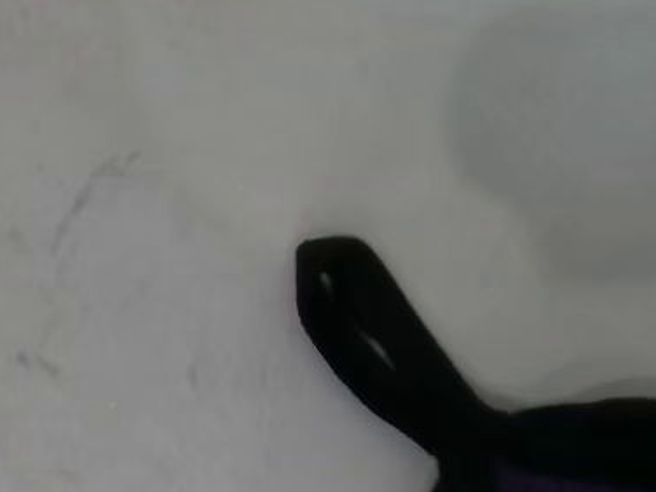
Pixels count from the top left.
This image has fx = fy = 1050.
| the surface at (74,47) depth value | 19 cm. |
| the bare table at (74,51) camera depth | 19 cm. |
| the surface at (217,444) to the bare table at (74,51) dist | 7 cm. |
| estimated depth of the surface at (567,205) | 19 cm. |
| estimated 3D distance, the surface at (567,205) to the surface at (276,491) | 7 cm. |
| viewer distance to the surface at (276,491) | 18 cm. |
